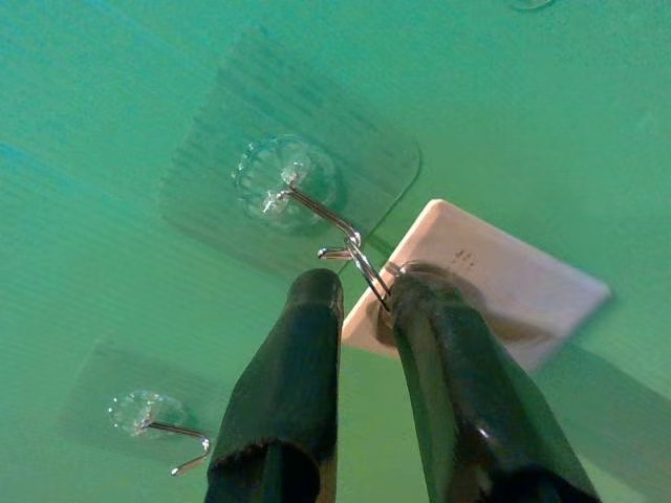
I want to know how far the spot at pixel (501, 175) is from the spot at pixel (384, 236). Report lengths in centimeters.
Somewhere around 3.9 cm.

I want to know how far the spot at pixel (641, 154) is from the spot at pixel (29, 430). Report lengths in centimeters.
Somewhere around 23.8 cm.

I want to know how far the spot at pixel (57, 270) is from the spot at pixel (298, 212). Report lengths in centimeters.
Somewhere around 7.8 cm.

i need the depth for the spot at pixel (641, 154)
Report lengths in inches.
Close to 5.2 in.

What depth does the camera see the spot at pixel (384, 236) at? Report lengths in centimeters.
Roughly 13.3 cm from the viewpoint.

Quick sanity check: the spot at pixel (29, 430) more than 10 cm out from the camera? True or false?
True.

